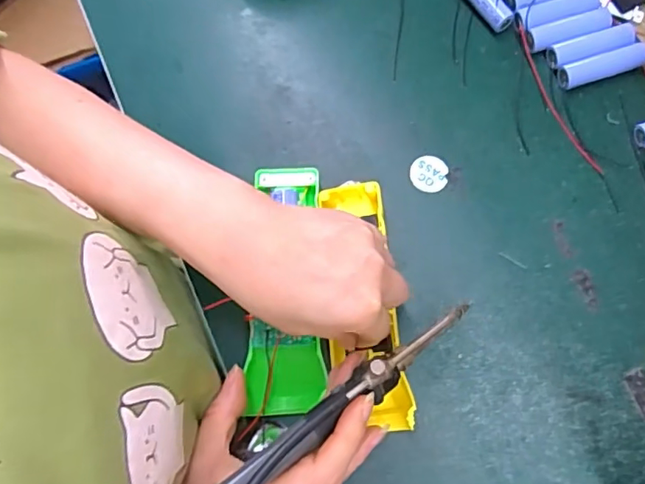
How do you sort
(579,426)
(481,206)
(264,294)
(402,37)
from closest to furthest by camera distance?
(264,294)
(579,426)
(481,206)
(402,37)

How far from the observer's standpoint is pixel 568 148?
36.1 cm

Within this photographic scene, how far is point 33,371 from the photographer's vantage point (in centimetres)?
19.5

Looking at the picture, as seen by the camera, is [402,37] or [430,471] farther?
[402,37]

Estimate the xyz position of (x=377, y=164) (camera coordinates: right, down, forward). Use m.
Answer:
(0.040, -0.055, 0.372)

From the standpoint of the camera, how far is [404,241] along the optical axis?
1.182ft

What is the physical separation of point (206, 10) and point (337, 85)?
0.123 m

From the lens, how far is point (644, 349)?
32.2 centimetres

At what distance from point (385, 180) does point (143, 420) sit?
216 millimetres

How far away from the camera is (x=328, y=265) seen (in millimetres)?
256

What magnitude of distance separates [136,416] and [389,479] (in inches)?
6.57

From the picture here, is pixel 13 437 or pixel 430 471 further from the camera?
pixel 430 471

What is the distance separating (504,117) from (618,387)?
0.201m

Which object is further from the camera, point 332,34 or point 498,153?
point 332,34

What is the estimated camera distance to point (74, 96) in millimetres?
306

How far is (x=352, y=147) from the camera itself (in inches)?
14.82

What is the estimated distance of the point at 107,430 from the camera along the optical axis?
21.4 cm

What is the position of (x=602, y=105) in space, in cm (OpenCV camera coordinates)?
(21.0, -10.3, 36.6)

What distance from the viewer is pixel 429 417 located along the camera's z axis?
0.328m

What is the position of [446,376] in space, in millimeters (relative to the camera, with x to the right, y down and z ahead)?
(80, 87, 333)

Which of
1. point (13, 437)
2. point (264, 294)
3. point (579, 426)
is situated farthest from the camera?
point (579, 426)

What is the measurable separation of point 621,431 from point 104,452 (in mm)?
290

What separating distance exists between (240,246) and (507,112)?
0.230 m
